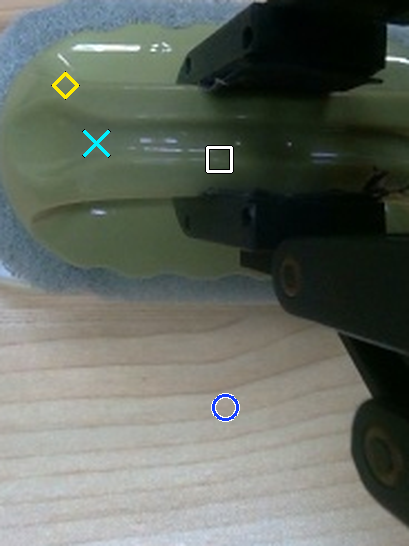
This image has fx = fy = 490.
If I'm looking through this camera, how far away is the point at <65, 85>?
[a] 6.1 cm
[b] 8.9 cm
[b]
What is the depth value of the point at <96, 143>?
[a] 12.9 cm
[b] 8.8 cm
[b]
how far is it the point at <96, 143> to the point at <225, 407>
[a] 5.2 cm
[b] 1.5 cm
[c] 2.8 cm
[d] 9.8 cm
[d]
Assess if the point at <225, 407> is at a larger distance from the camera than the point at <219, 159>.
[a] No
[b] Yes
[b]
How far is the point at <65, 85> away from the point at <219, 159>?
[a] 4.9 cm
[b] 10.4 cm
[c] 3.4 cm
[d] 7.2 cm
[c]
